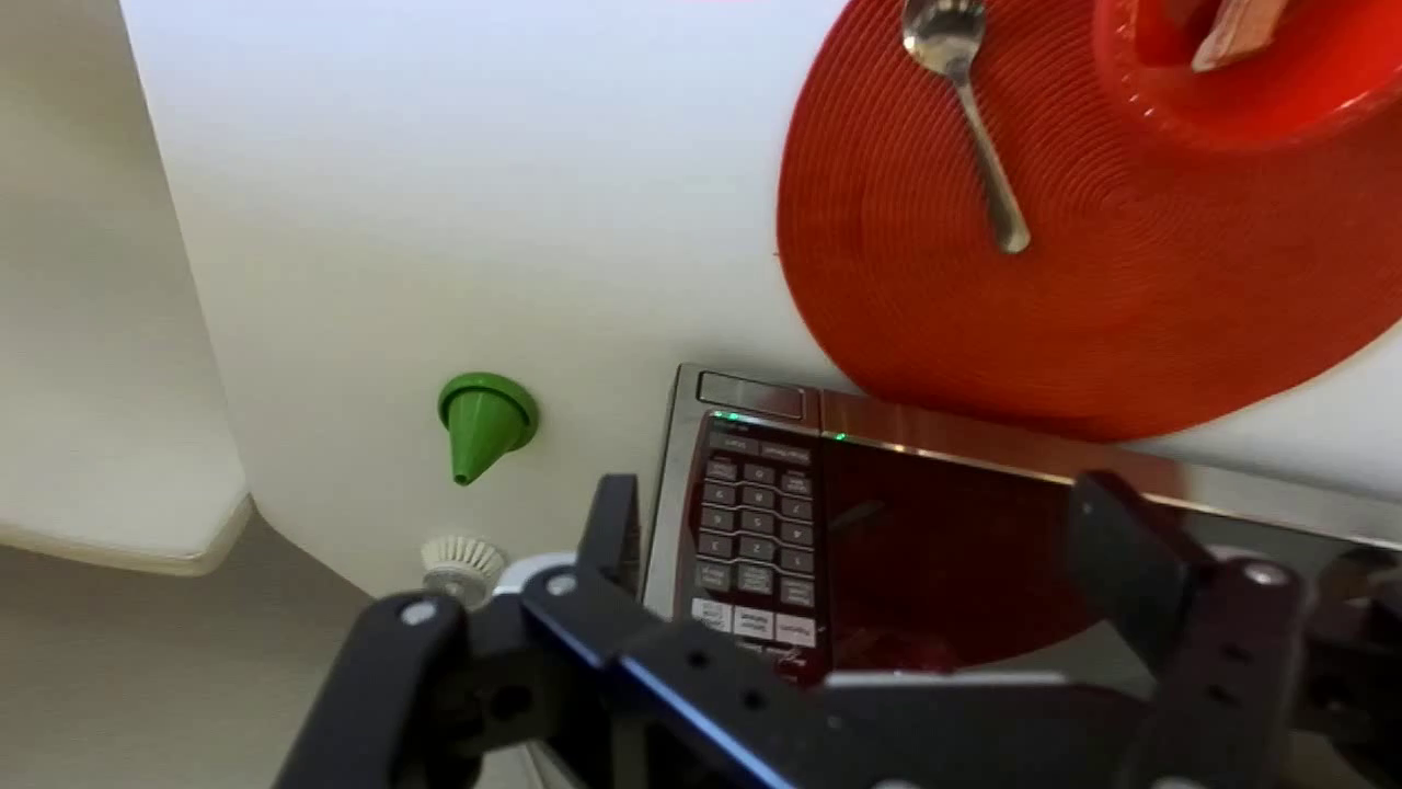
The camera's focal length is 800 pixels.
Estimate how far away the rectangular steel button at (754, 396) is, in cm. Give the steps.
Real size ≈ 6.6 cm
Edge pixels: (697, 386), (805, 406)
Size in the image = sqrt((805 - 697)^2 + (406 - 386)^2) = 110 px
Depth = focal length * real size / size in the image = 800 * 6.6 / 110 = 48.0 cm
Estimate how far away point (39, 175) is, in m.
0.68
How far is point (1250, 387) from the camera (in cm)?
49.3
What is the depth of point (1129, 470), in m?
0.50
